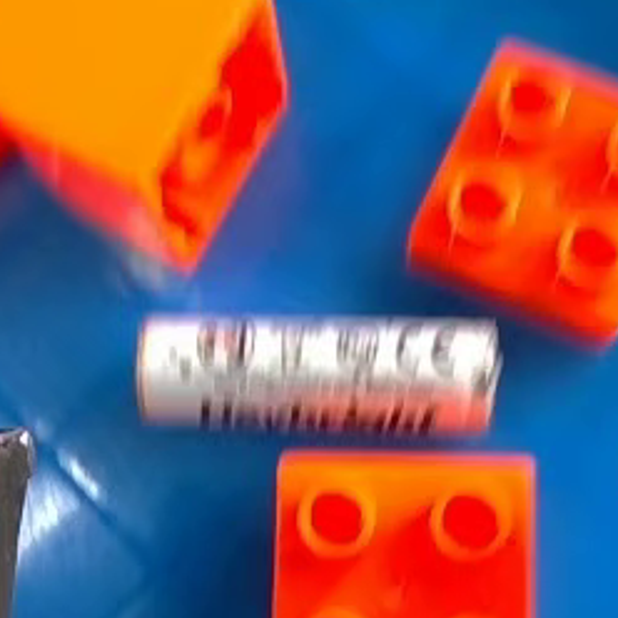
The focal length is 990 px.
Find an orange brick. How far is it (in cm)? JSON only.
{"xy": [407, 581], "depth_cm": 11.7}
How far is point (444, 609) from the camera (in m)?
0.12
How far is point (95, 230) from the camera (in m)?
0.14
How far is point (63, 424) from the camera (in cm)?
14.0
